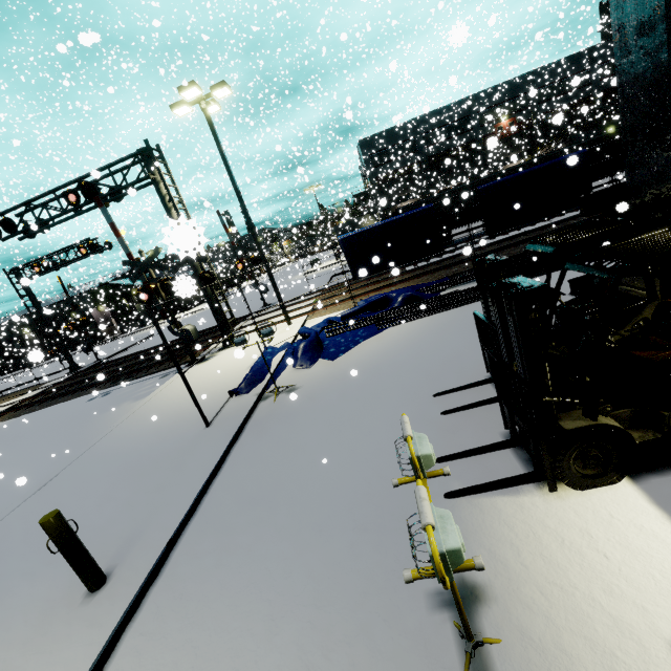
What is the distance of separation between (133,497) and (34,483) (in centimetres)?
534

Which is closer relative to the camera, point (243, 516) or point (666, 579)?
point (666, 579)

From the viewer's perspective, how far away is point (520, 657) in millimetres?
2443

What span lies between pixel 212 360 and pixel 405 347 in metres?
9.09

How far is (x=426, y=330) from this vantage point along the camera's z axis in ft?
31.0

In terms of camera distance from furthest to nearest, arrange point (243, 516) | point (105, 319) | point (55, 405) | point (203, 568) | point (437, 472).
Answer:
point (105, 319) → point (55, 405) → point (243, 516) → point (203, 568) → point (437, 472)

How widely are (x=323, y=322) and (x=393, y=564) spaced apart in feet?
35.5

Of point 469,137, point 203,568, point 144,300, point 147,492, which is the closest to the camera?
point 203,568

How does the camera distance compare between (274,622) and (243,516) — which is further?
(243,516)

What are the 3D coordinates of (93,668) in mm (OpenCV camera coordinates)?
(-2406, 3314, 3340)

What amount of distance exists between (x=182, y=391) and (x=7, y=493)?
4.88 metres

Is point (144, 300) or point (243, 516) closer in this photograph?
point (243, 516)

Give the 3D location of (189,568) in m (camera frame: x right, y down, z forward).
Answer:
(-1.86, 2.96, 4.26)

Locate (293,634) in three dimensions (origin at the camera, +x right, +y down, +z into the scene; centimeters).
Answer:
(-39, 278, 311)

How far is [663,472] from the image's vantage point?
3.37m

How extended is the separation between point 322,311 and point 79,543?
13133 millimetres

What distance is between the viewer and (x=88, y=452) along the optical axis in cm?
898

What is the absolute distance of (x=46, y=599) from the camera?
4391mm

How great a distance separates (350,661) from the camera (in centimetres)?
277

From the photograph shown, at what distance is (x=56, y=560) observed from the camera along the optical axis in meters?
5.09

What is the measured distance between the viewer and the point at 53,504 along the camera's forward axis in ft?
22.4

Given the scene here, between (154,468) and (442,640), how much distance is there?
6.17 metres

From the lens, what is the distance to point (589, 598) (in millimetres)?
2629
